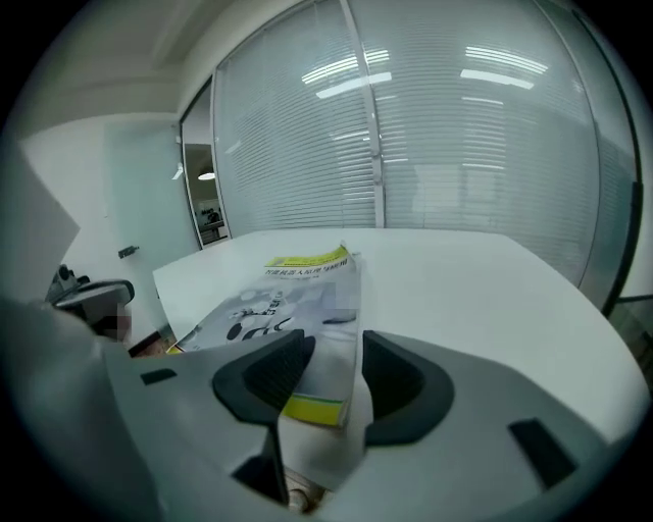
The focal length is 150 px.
Quick one: depth of the book near 297,297?
=> about 18.2 cm
Where along the depth axis is the surface at 435,142, counting from the camera?
=> about 38.1 cm
camera distance: the surface at 449,165 less than the surface at 214,171?
=> yes
How far does the surface at 382,377 lie from the point of view of this shot?
=> about 7.9 cm
i need the depth for the surface at 464,192
=> about 39.8 cm
Give me the range from the camera to the surface at 243,325.
=> about 14.0 cm
